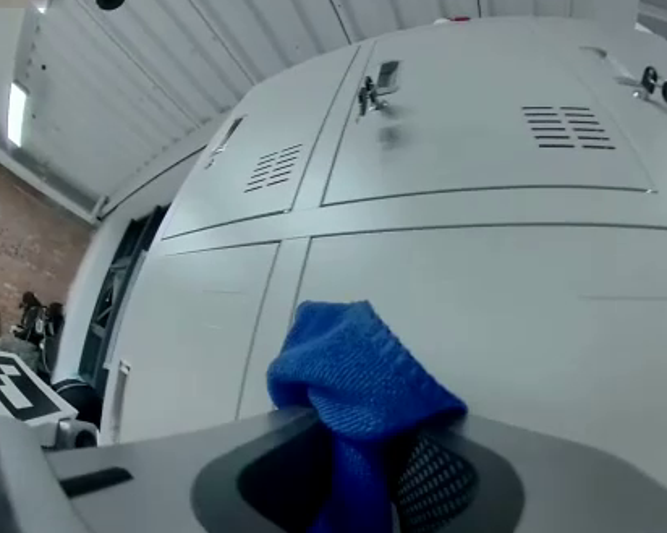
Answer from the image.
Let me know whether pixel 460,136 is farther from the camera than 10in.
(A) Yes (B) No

B

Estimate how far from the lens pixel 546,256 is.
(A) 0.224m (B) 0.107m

B

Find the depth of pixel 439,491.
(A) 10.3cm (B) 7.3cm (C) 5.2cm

C

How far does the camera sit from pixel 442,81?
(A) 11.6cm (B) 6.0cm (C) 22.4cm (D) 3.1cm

C

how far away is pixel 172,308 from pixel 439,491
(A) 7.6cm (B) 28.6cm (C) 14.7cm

B

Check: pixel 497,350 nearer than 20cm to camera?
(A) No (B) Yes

B

